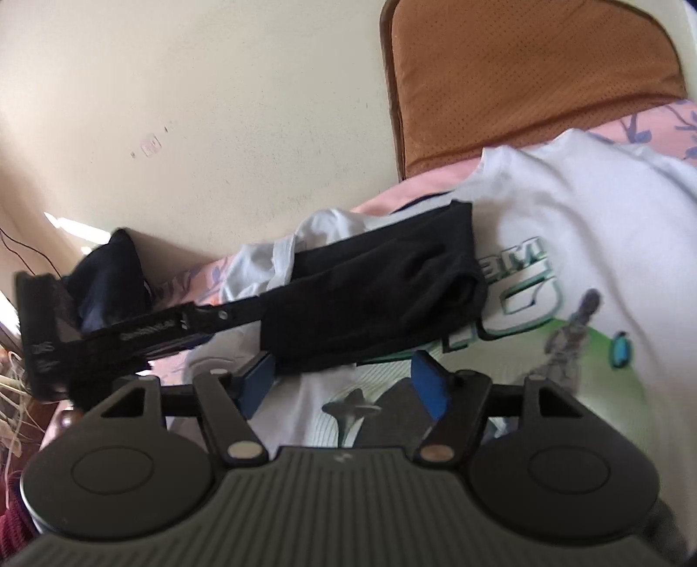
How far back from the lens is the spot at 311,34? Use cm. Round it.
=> 24
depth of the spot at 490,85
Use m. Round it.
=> 0.23
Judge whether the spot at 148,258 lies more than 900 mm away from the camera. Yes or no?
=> No
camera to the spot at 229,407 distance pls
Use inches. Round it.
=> 3
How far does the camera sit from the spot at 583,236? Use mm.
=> 138
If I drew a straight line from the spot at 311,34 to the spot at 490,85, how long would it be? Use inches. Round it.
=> 7
